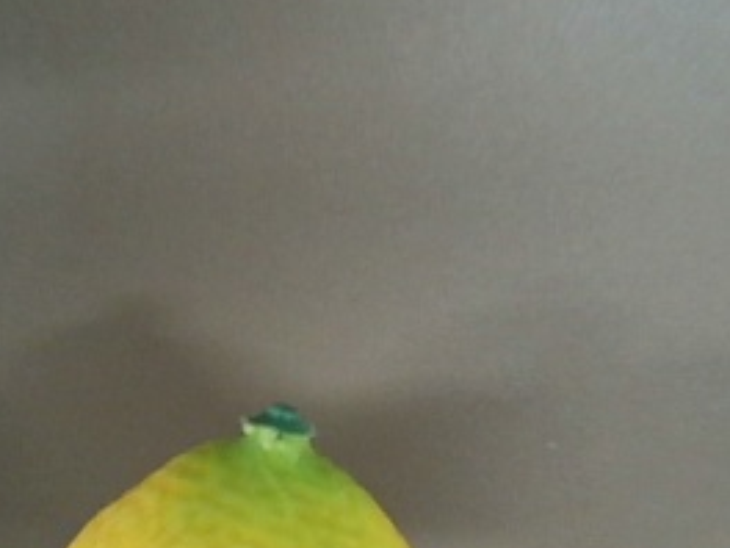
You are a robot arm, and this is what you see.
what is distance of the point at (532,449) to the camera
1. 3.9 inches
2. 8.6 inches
2
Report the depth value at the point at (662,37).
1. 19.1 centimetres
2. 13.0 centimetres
1
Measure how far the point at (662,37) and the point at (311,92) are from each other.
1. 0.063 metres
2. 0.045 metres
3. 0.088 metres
1
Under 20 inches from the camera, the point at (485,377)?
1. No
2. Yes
2
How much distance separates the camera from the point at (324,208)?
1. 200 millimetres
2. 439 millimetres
1
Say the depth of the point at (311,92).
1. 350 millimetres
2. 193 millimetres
2
